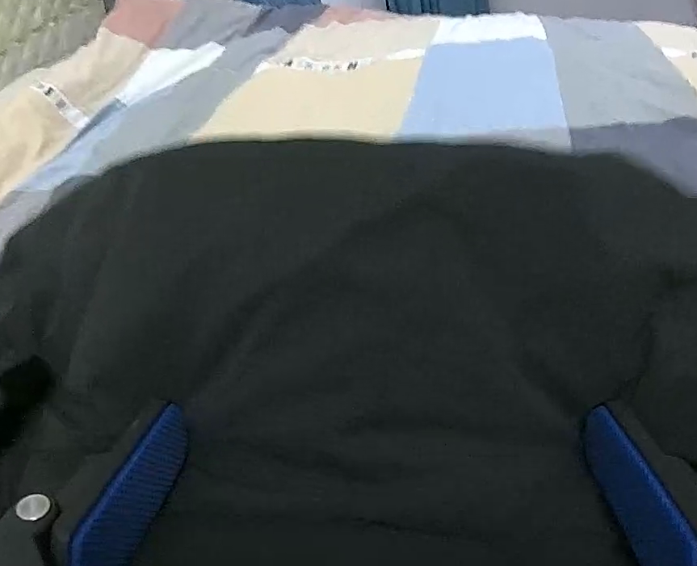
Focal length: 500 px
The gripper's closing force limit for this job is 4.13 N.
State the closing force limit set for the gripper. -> The closing force limit is 4.13 N.
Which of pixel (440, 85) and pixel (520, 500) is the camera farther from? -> pixel (440, 85)
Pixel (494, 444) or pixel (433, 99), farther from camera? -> pixel (433, 99)
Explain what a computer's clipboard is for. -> A clipboard temporarily stores copied or cut data so that it can be pasted elsewhere.
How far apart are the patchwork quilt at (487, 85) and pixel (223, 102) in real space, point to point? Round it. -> 0.33 m
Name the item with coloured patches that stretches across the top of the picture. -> A patchwork bed cover
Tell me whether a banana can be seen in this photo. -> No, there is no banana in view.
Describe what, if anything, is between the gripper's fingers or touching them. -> The gripper's fingers are over a dark, black fabric-like item and may be touching it, but nothing is clearly gripped.
